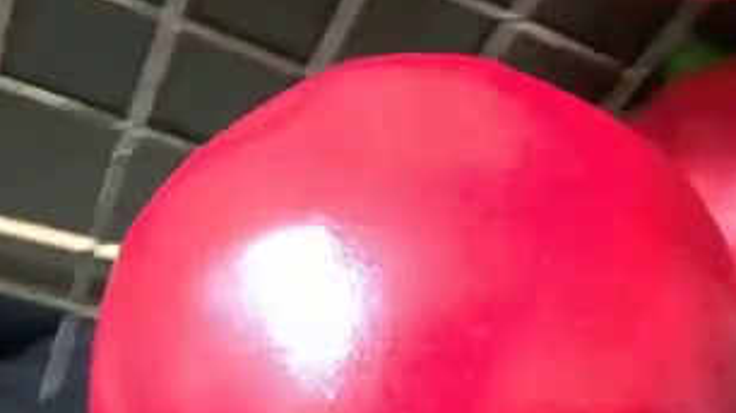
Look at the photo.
Prompt: Depth of the round red tomato @ (431, 375) from the viewer (inches)?
Response: 2.4 in

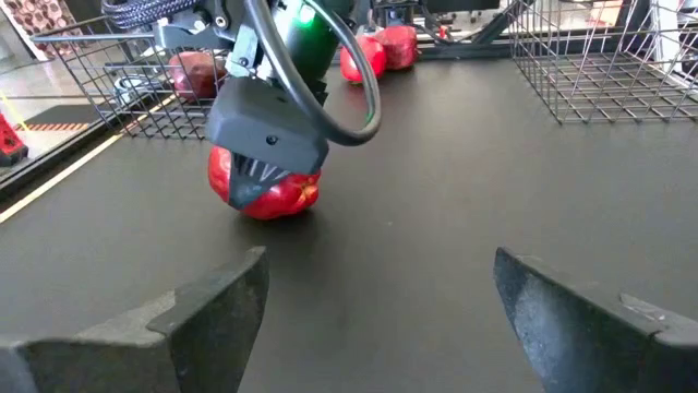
Prompt: Depth of the pepper @ (267, 194) from the viewer (inches)?
Response: 10.5 in

